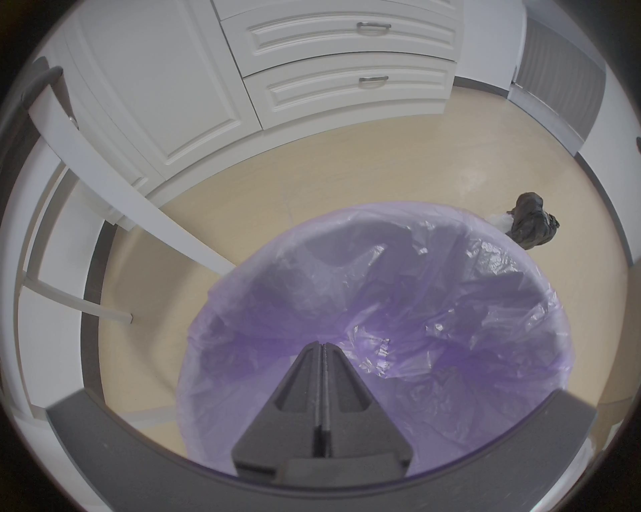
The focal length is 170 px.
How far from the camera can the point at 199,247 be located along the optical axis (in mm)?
194

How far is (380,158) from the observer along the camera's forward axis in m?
0.45

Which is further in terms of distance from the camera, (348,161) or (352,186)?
(348,161)

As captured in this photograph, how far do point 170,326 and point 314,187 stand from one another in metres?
0.52

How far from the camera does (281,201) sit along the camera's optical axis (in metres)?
0.43

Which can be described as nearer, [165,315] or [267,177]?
[165,315]

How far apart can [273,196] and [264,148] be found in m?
0.26

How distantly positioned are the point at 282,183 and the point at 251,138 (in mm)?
237

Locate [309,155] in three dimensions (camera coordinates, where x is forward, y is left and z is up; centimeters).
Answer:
(50.2, 3.3, 32.4)

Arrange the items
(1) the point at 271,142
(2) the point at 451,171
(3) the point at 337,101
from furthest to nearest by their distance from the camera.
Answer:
(1) the point at 271,142, (3) the point at 337,101, (2) the point at 451,171

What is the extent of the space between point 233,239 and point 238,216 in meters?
0.07

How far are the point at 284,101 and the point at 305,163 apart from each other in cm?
21.6

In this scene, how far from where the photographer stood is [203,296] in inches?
13.78

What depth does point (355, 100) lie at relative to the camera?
18.04 inches

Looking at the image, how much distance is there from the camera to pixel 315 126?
52.9 centimetres

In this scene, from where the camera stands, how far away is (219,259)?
232 mm

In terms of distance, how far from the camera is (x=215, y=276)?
0.37 m

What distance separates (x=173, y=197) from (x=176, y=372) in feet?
2.09

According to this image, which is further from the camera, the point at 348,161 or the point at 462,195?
the point at 348,161

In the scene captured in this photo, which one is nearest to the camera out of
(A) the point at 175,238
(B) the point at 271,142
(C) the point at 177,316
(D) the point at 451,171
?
(A) the point at 175,238

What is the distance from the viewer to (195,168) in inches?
19.69

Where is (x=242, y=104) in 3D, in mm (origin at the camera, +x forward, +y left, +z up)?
(379, 229, 451)

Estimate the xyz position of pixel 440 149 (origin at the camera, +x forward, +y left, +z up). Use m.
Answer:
(0.439, -0.398, 0.354)
